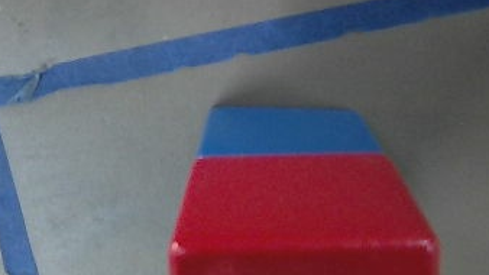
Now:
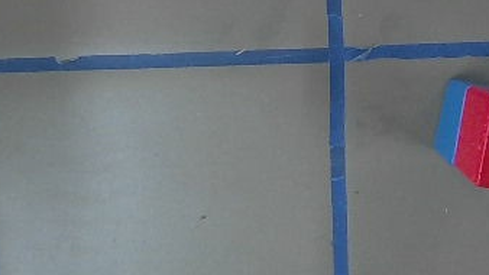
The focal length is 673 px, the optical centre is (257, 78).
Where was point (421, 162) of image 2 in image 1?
out of view
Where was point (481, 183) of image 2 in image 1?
out of view
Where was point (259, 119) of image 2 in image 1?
out of view
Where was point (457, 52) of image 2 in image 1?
[217, 52]
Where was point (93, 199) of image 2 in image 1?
out of view
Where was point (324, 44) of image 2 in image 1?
out of view
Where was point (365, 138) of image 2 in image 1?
[72, 248]
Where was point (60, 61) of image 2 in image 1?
out of view
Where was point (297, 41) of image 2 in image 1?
out of view
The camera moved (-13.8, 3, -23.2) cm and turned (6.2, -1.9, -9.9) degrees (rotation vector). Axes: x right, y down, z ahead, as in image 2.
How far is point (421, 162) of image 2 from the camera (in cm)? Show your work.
Same point in image 1: out of view, so can't triangulate
Estimated depth ≈ 45.2 cm
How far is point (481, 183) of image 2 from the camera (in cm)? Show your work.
Same point in image 1: out of view, so can't triangulate
Estimated depth ≈ 35.6 cm
